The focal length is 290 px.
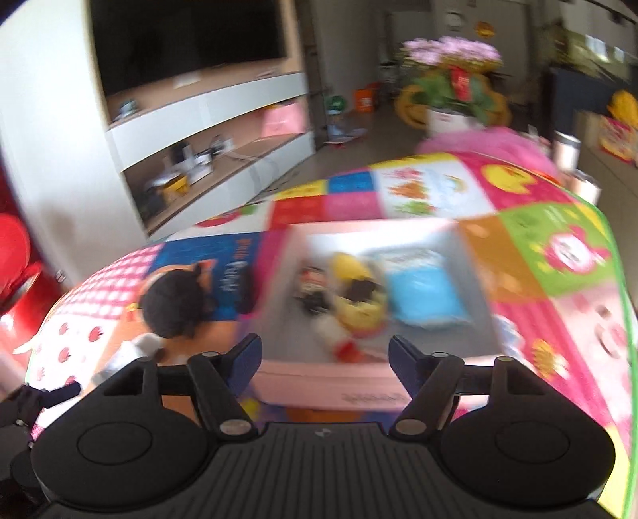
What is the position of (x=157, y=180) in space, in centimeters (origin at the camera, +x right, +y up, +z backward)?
(-85.6, 45.1, -131.7)

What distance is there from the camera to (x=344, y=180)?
57.8cm

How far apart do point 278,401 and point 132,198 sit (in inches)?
51.63

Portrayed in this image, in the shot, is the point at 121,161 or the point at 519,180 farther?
the point at 121,161

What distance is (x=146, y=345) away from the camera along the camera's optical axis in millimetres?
311

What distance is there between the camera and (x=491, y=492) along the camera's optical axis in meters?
0.034

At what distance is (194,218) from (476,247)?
4.514 feet

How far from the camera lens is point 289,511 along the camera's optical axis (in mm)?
35

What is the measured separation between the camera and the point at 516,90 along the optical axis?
2991 millimetres

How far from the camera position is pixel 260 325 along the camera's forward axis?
0.241m

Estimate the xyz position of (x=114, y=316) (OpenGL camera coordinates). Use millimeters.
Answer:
(-307, -71, -355)

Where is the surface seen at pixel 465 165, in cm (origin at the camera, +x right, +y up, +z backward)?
(29.9, 21.6, -55.4)

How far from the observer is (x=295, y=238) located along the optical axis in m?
0.349

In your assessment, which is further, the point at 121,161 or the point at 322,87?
the point at 322,87

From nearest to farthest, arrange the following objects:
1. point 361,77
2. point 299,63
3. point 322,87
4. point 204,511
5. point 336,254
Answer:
point 204,511
point 336,254
point 299,63
point 322,87
point 361,77

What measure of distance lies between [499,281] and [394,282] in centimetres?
16.6

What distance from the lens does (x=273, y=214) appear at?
51.3 centimetres

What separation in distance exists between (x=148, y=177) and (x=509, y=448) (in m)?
1.729

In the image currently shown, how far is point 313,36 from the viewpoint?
6.614 feet

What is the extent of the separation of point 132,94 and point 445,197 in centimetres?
144.3

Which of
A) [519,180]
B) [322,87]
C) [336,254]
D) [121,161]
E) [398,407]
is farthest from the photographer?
[322,87]

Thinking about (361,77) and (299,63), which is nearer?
(299,63)

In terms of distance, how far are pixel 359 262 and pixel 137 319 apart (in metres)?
0.309
